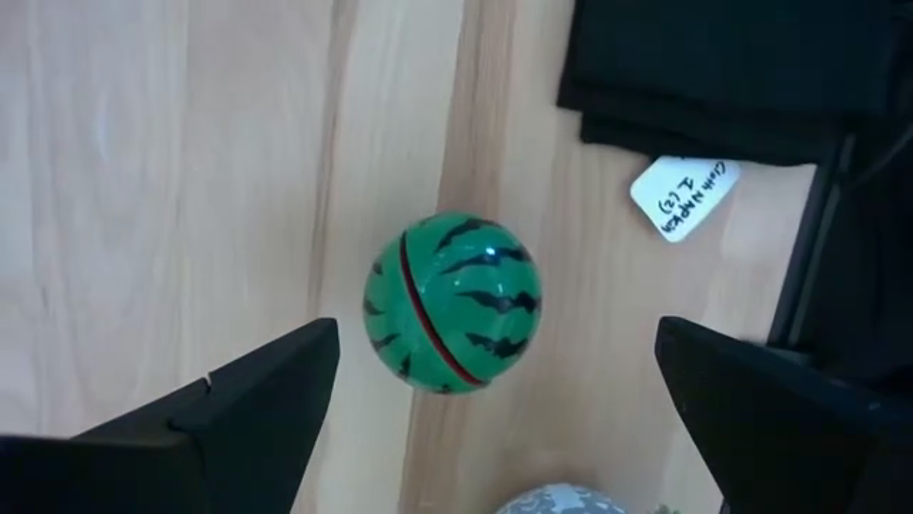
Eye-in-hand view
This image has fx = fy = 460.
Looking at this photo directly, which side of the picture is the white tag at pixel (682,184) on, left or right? right
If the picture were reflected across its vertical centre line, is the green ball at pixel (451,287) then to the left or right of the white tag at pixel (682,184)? right
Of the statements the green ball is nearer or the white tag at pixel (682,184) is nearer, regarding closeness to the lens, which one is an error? the white tag is nearer
